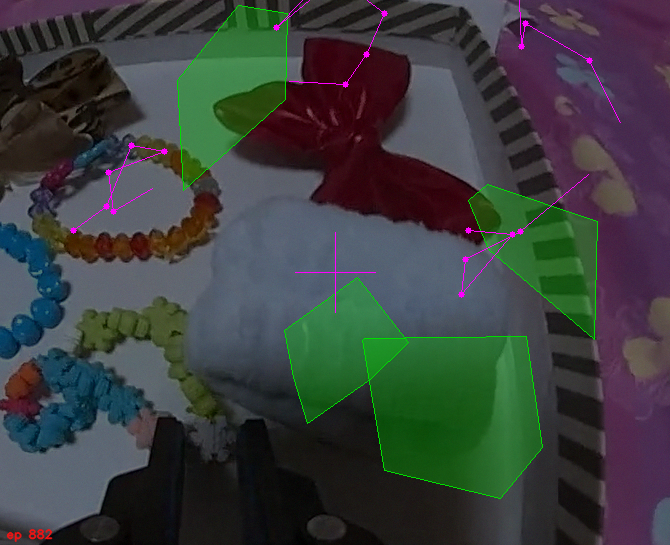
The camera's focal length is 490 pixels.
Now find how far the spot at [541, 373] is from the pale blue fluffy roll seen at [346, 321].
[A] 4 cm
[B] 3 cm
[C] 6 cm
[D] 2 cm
[C]
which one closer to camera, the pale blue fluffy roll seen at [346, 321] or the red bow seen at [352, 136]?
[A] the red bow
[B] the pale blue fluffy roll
[B]
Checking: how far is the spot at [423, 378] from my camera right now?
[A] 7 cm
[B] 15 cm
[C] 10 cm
[C]
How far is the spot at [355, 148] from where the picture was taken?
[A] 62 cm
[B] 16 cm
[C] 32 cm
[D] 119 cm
[B]
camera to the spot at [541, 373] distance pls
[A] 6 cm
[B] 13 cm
[B]
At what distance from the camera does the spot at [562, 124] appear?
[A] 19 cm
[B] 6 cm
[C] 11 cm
[A]
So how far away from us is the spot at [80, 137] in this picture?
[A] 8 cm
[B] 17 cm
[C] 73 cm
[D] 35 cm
[B]
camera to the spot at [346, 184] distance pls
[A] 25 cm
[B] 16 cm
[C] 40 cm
[B]
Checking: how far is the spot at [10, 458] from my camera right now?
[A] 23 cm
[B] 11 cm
[B]
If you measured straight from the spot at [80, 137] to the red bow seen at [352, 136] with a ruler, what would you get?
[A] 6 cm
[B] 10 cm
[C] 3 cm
[B]
